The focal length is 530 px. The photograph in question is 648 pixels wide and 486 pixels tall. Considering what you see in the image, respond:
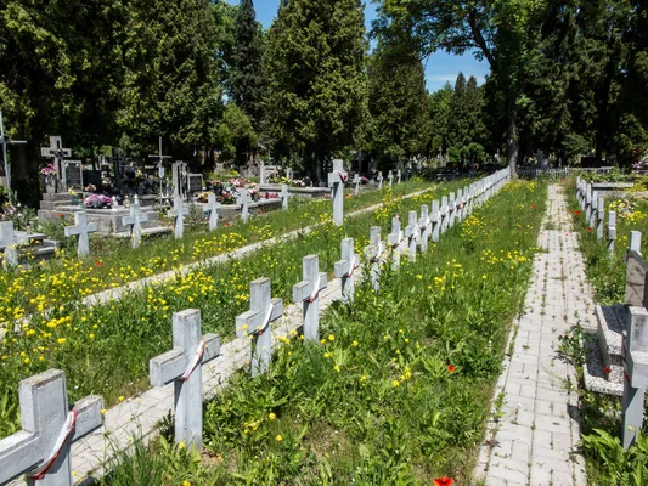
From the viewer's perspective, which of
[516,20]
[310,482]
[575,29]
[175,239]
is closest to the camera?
[310,482]

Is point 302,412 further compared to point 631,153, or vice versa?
point 631,153

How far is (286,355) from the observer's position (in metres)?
4.71

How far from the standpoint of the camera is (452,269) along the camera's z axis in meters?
8.46

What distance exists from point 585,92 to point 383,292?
34.3 meters

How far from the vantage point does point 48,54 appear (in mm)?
18248

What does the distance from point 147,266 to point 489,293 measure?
5.45 metres

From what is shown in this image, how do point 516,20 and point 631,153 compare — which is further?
point 631,153

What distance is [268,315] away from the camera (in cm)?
440

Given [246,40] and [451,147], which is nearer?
[246,40]

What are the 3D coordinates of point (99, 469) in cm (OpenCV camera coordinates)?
(-145, 146, 336)

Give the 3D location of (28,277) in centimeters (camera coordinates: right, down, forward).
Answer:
(-436, 51, 768)

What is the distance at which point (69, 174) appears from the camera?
19488mm

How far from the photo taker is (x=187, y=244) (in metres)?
11.0

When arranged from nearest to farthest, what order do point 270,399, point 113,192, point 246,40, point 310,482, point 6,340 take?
point 310,482
point 270,399
point 6,340
point 113,192
point 246,40

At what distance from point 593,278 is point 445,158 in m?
73.5

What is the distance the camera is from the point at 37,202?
764 inches

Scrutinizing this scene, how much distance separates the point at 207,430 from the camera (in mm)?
3797

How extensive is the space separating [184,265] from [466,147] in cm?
5146

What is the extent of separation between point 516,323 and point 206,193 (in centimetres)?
1584

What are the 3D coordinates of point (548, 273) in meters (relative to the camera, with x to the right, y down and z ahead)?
(3.99, 0.55, 9.50)

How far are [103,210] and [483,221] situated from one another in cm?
1021

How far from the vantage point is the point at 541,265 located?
33.3 feet
